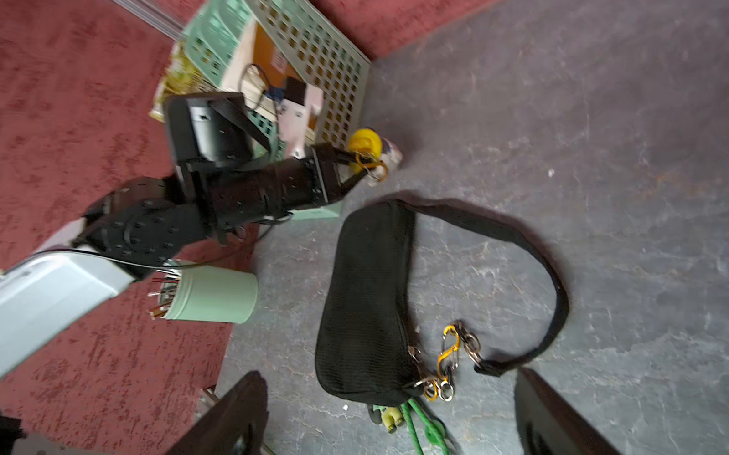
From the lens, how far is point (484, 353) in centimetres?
33.7

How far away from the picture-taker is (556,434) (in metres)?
0.071

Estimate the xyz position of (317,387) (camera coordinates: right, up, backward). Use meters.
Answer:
(-0.072, -0.235, -0.502)

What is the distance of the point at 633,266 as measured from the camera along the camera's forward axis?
0.861 feet

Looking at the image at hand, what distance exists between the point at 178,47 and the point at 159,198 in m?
0.534

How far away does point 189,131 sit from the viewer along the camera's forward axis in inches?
11.02

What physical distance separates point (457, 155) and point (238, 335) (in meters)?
0.592

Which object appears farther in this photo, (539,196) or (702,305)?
(539,196)

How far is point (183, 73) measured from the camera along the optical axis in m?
0.642

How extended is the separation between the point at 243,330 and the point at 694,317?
2.383 feet

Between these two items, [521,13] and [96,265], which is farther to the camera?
[521,13]

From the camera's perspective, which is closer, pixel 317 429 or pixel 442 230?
pixel 442 230

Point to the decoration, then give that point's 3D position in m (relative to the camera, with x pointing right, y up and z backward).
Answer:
(382, 166), at (0.028, 0.083, -0.441)

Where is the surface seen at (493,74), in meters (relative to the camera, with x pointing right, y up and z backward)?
(0.185, 0.205, -0.419)

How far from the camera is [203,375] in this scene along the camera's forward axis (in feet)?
2.515

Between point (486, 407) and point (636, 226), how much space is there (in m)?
0.223

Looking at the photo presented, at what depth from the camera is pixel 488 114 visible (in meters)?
0.408

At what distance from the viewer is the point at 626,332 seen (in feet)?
0.841
